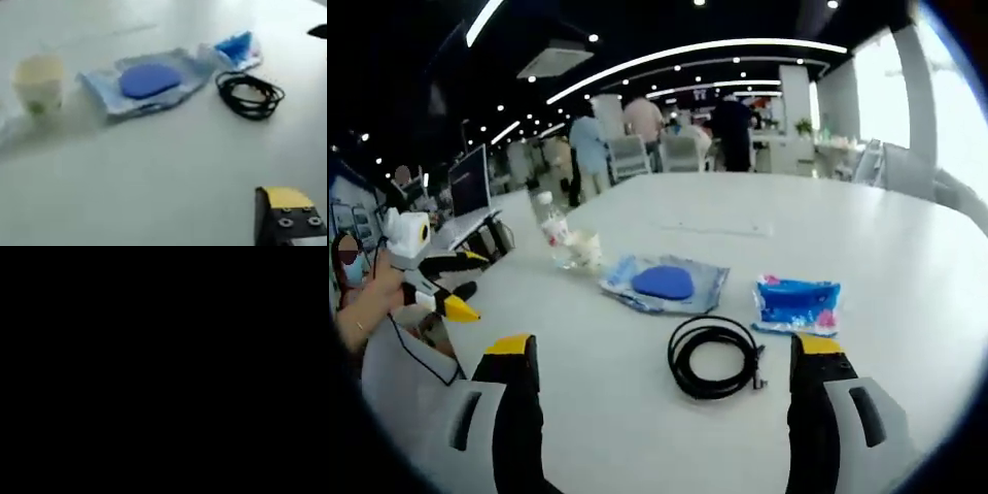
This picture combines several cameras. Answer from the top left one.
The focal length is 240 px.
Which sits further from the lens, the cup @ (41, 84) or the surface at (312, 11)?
The surface at (312, 11) sits farther back.

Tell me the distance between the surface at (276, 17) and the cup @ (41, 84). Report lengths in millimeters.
It's about 906 millimeters.

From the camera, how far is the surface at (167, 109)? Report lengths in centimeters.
34.6 centimeters.

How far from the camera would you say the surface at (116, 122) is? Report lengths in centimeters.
Close to 31.6 centimeters.

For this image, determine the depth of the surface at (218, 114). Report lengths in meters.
It's about 0.354 meters away.

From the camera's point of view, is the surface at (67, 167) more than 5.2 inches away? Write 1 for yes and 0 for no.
1

